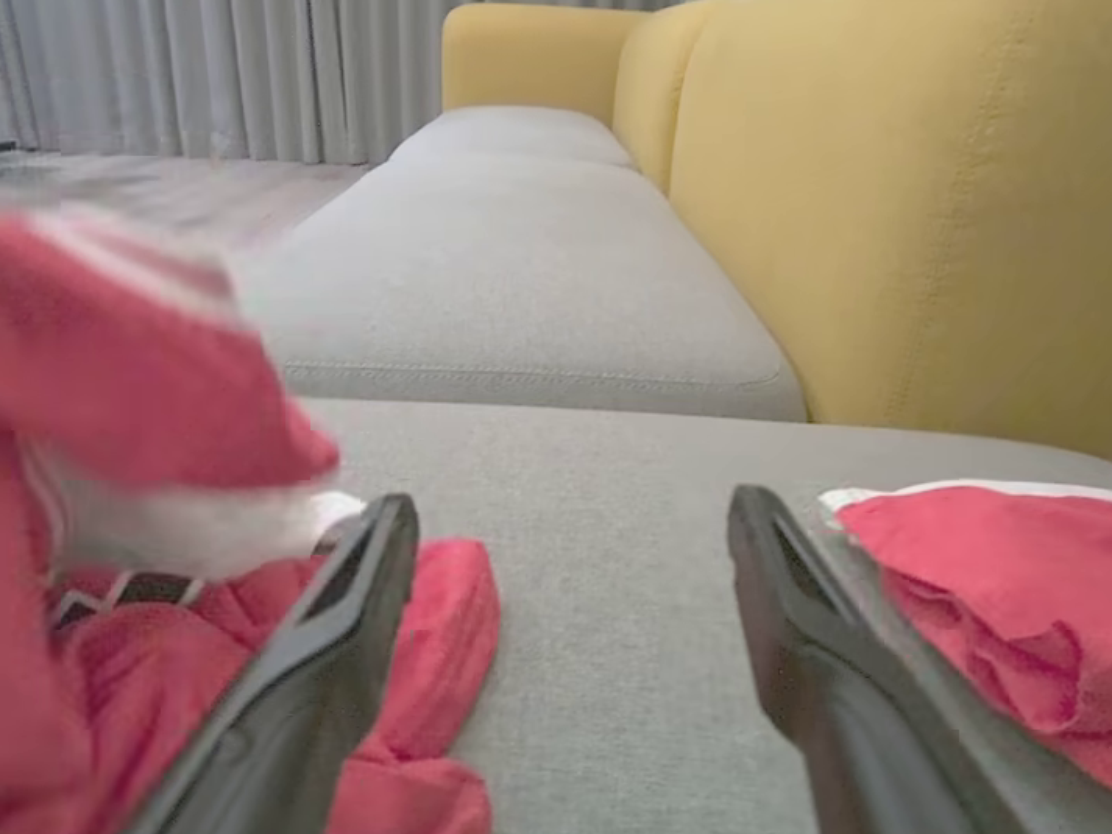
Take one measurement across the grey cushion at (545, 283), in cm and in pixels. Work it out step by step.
Physical span: about 50.5 cm
Edges: (248, 268), (738, 293)
Apparent span = sqrt((738 - 248)^2 + (293 - 268)^2) = 491 px
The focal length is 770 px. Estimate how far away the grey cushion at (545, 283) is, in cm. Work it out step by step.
Distance from the camera = focal length * physical span / apparent span = 770 * 50.5 / 491 = 79.2 cm
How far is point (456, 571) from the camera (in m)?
0.258
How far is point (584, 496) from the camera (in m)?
0.355
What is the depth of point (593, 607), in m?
0.284
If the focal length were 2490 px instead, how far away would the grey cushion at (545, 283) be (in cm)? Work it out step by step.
Distance from the camera = focal length * physical span / apparent span = 2490 * 50.5 / 491 = 256.1 cm
